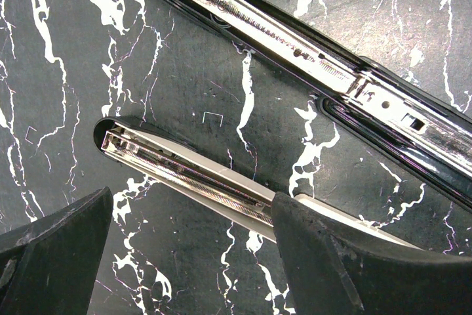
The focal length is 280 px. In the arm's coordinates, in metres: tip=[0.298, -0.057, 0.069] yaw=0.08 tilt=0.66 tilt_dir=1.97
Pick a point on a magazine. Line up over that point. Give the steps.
Magazine: pixel (183, 174)
Where the gripper would land: (202, 175)
Offset right in the picture ≈ -0.013 m
Offset up in the picture ≈ 0.000 m
Picture right, in the arm's axes = (cos(yaw), sin(yaw)) = (cos(0.08), sin(0.08)) = (0.997, 0.080)
Picture up, in the arm's axes = (-sin(yaw), cos(yaw)) = (-0.080, 0.997)
Move = offset right · picture right + offset up · picture up = -0.013 · (0.997, 0.080) + 0.000 · (-0.080, 0.997) = (-0.013, -0.001) m
Goal = tip + move = (0.298, -0.057) + (-0.013, -0.001) = (0.285, -0.058) m
Distance to move = √((-0.013)² + (-0.001)²) = 0.013 m
Lined up before the move (within 0.02 m)? 0.013 < 0.02, so yes
